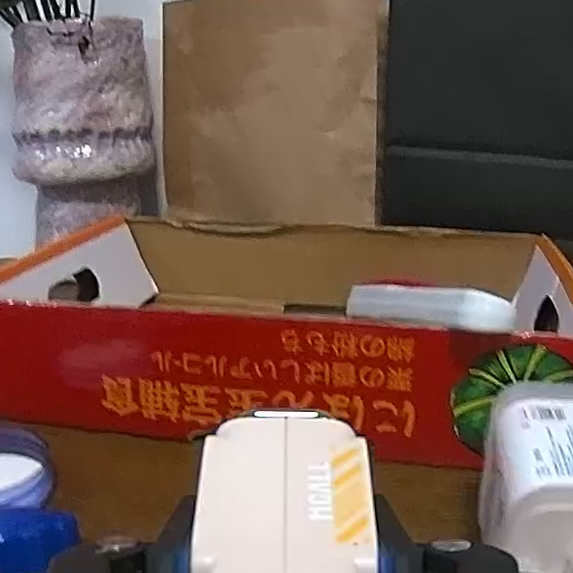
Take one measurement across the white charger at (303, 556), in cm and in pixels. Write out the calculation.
Physical size ≈ 3.0 cm
Edges: (190, 556), (377, 556)
Apparent size = 377 − 190 = 187 px
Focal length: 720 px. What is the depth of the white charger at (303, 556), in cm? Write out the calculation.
Distance = focal length × physical size / apparent size = 720 × 3.0 / 187 = 11.6 cm
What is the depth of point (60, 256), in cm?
45.6
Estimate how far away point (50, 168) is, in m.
0.588
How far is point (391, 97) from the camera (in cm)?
52.5
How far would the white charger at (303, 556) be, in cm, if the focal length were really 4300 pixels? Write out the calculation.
Distance = focal length × physical size / apparent size = 4300 × 3.0 / 187 = 69.0 cm
